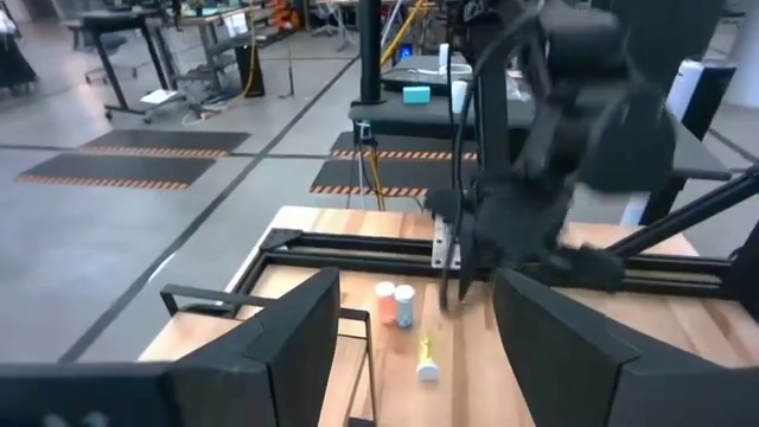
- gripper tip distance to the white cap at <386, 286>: 412 mm
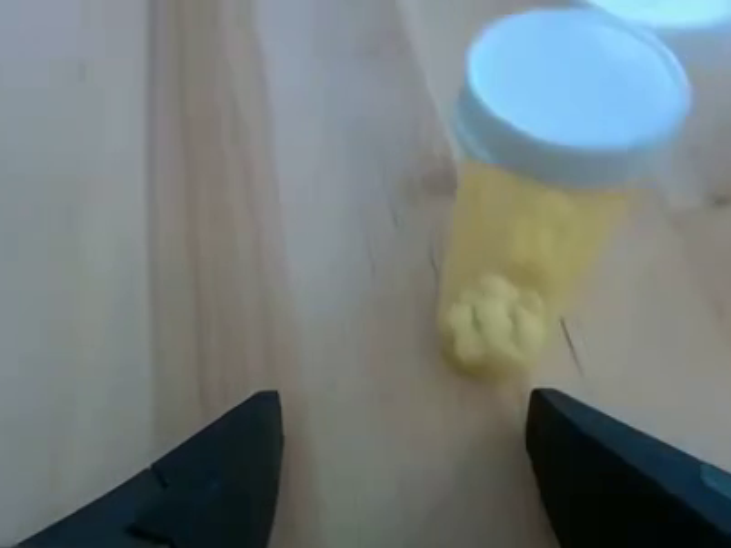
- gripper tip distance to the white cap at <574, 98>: 60 mm
